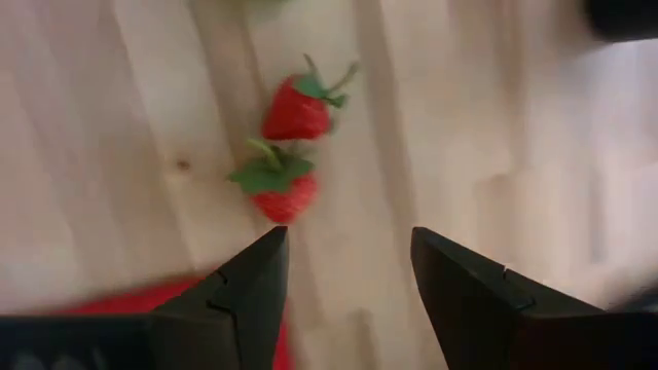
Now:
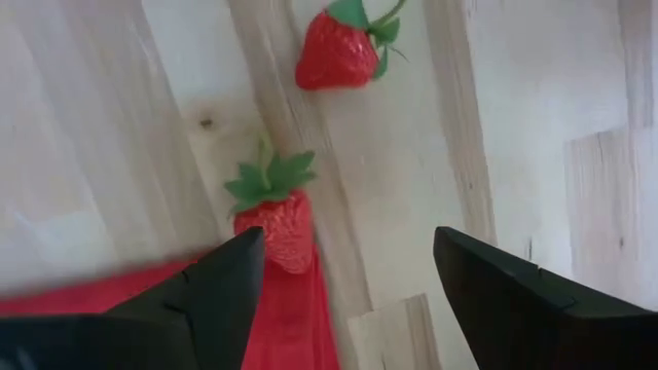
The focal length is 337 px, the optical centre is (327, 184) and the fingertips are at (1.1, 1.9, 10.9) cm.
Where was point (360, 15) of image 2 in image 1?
[316, 89]
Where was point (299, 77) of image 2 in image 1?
[266, 130]
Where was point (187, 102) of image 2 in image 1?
[167, 146]
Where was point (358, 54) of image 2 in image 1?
[314, 116]
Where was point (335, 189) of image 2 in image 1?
[295, 221]
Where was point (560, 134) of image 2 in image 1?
[469, 175]
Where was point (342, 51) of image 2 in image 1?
[302, 114]
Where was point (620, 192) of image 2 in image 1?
[514, 222]
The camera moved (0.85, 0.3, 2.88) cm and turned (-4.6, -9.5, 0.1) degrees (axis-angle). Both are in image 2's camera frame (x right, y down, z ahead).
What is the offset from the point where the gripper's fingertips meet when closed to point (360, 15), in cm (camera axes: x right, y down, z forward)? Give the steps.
In image 1: (316, 89)
Lens distortion: small
Without the rotation = (316, 89) rotated by (4.6, 9.5, -0.1) degrees = (372, 58)
Shift in y = 58 - 15 = 43 px
Pixels from centre = 58 - 184 = -126 px
Depth = (focal length * move down - pixels from centre * move ahead) / shift = (337 * 0.3 - (-126) * 2.88) / 43 = (101.1 - (-362.88)) / 43 = 463.98 / 43 = 10.8 cm
Right of the camera = (x - centre x) * depth / focal length = (360 - 327) * 10.8 / 337 = 1.1 cm
Down from the camera = (y - centre y) * depth / focal length = (15 - 184) * 10.8 / 337 = -5.4 cm
Offset = (right, down, depth) - fingertips = (1.1, -5.4, 10.8) - (1.1, 1.9, 10.9) = (0.0, -7.3, -0.1) cm
If I closed now, would that point be between the fingertips? no
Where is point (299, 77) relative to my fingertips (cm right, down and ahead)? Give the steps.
In image 1: (266, 130)
Lens distortion: small
Without the rotation = (266, 130) rotated by (4.6, 9.5, -0.1) degrees = (322, 103)
Shift in y = 103 - 77 = 26 px
Pixels from centre = 103 - 184 = -81 px
Depth = (focal length * move down - pixels from centre * move ahead) / shift = (337 * 0.3 - (-81) * 2.88) / 26 = (101.1 - (-233.28)) / 26 = 334.38 / 26 = 12.9 cm
Right of the camera = (x - centre x) * depth / focal length = (299 - 327) * 12.9 / 337 = -1.1 cm
Down from the camera = (y - centre y) * depth / focal length = (77 - 184) * 12.9 / 337 = -4.1 cm
Offset = (right, down, depth) - fingertips = (-1.1, -4.1, 12.9) - (1.1, 1.9, 10.9) = (-2.2, -6.0, 2.0) cm
If I closed now, would that point be between the fingertips? no
